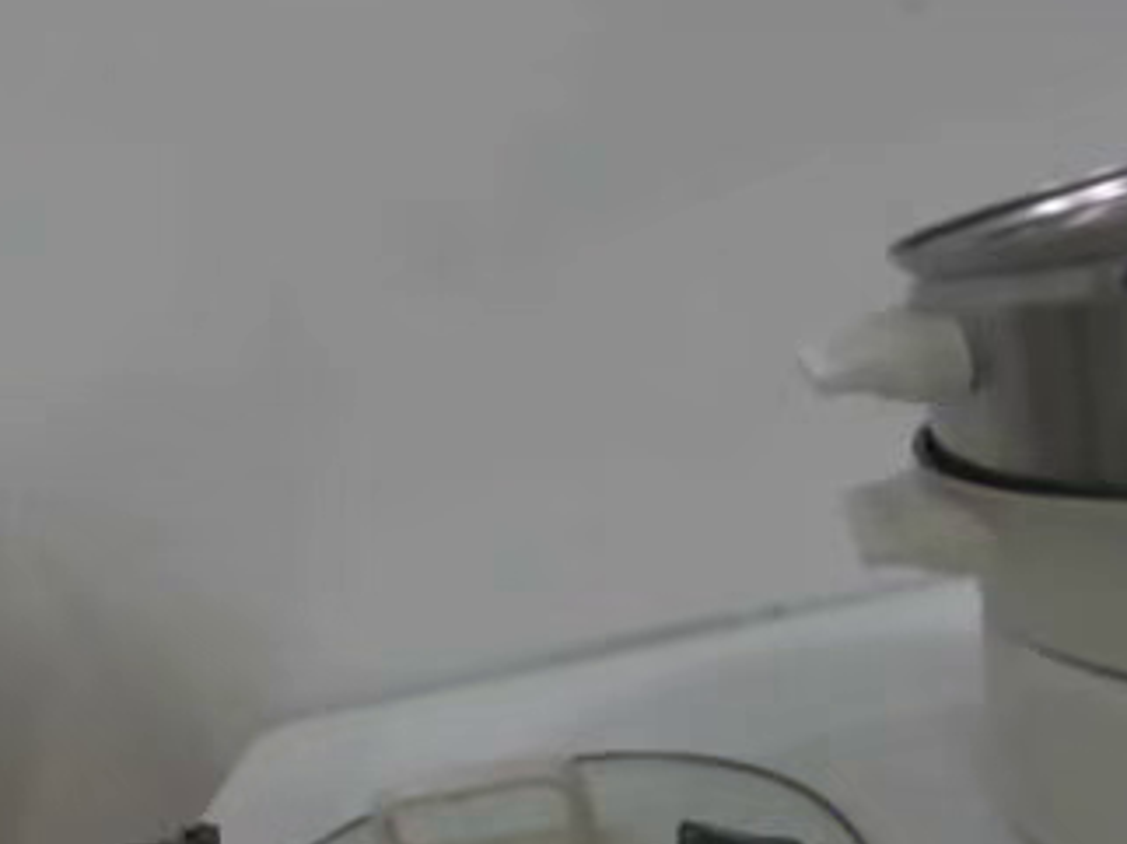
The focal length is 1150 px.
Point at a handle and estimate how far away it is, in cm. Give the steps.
Position in the image: (897, 355)
Edges: (818, 346), (971, 363)
Apparent span = √((971 - 818)² + (363 - 346)²) = 154 px
Actual span ≈ 4.8 cm
Depth = focal length · actual span / apparent span = 1150 · 4.8 / 154 = 35.8 cm
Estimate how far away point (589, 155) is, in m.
0.66
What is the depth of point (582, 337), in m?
0.69
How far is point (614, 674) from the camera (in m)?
0.70
